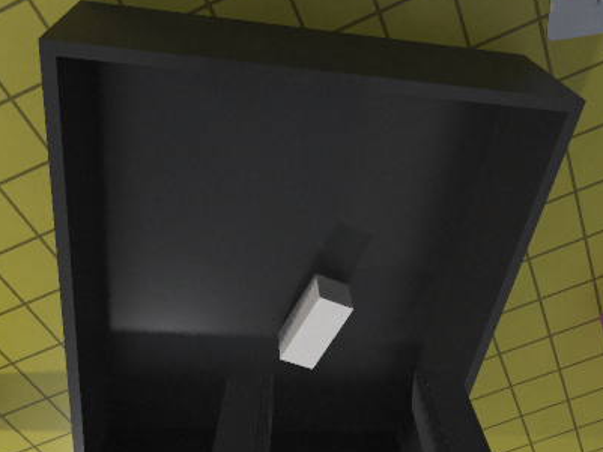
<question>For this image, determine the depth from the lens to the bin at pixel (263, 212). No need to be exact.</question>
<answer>29 cm</answer>
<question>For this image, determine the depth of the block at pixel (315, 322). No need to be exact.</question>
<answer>30 cm</answer>
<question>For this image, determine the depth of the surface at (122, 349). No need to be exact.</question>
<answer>33 cm</answer>
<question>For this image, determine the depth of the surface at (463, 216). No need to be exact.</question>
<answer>30 cm</answer>
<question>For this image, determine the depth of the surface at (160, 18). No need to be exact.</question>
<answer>23 cm</answer>
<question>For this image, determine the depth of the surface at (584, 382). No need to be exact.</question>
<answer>37 cm</answer>
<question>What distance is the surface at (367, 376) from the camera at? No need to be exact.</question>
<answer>35 cm</answer>
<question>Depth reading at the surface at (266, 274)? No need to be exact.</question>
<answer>31 cm</answer>
